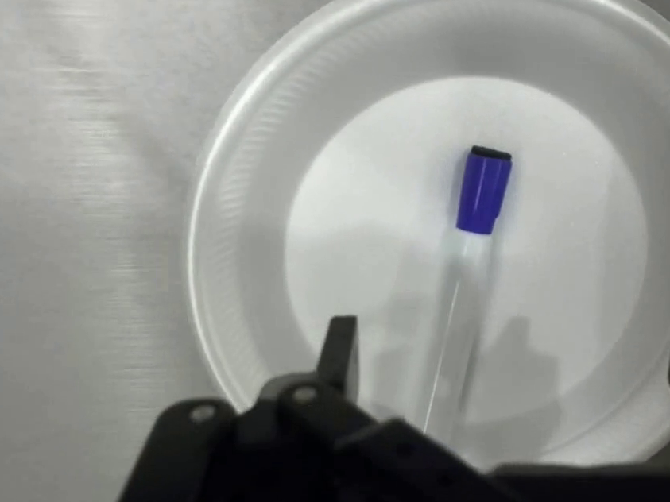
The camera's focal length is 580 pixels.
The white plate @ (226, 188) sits 232 millimetres from the camera.
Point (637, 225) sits 234 millimetres from the camera.
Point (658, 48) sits 196 millimetres from the camera.
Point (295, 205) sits 241 millimetres from the camera.
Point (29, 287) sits 260 millimetres from the camera.
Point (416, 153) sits 232 millimetres from the camera.
